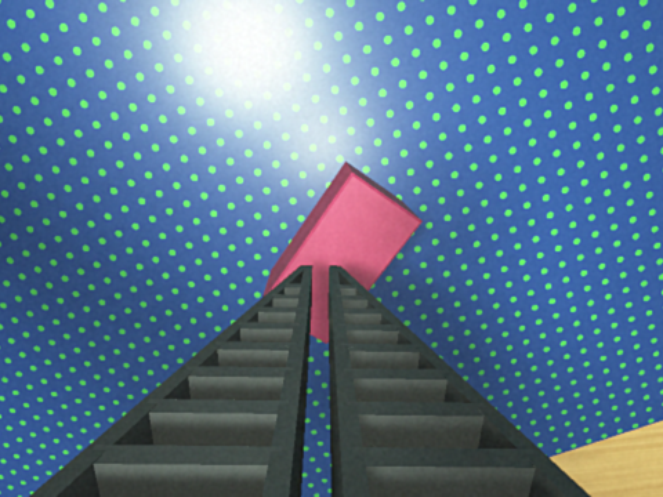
**distance camera the block at column 346, row 238
(A) 36 centimeters (B) 18 centimeters**
B

**Is point column 25, row 68 at a shallower depth than point column 622, row 249?
(A) Yes (B) No**
A

**If you measured straight from the block at column 346, row 238 to point column 25, row 68 with a ruler, what would you get?
(A) 18 centimeters (B) 10 centimeters**
A

**depth from camera for point column 495, row 441
(A) 6 centimeters (B) 4 centimeters**
A

**Say which is nearer to the lens: point column 550, row 268 or point column 177, row 47.
(A) point column 550, row 268 (B) point column 177, row 47**
B

